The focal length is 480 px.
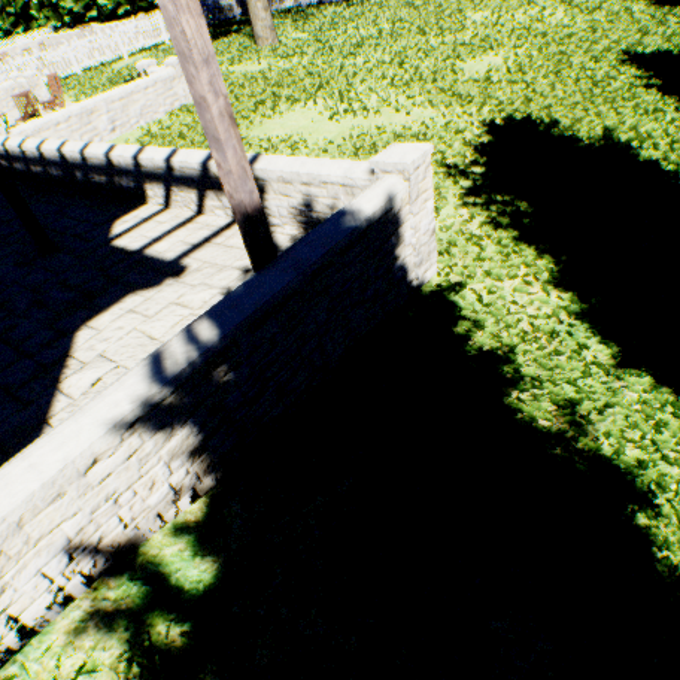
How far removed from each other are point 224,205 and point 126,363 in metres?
2.93

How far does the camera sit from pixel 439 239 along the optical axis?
21.4ft

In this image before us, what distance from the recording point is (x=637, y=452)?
3.73 m

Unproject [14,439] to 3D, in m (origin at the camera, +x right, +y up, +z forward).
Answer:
(-2.76, -0.85, 3.98)

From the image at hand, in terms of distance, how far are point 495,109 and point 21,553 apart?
10156 mm

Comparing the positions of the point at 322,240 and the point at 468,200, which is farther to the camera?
the point at 468,200

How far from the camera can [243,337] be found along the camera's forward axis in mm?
3410

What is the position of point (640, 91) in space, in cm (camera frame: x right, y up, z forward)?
(579, 475, 959)

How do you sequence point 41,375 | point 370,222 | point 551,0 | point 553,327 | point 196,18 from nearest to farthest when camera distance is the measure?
point 196,18 < point 370,222 < point 41,375 < point 553,327 < point 551,0

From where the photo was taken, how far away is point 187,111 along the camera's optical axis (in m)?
12.3

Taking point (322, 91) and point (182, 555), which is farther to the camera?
point (322, 91)

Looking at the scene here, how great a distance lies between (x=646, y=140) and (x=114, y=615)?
9710mm

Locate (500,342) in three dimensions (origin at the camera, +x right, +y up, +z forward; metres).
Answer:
(1.66, -0.04, 4.94)

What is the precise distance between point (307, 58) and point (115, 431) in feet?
49.8

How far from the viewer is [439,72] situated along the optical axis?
459 inches

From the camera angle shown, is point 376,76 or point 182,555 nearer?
point 182,555

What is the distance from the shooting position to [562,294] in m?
5.54

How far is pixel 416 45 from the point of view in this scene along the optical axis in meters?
14.0

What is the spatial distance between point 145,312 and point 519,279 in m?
4.33

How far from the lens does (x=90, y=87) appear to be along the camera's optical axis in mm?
19506

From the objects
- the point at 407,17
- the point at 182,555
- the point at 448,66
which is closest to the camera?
the point at 182,555

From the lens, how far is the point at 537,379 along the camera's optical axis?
4.44 meters

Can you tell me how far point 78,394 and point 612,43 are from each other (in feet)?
44.8
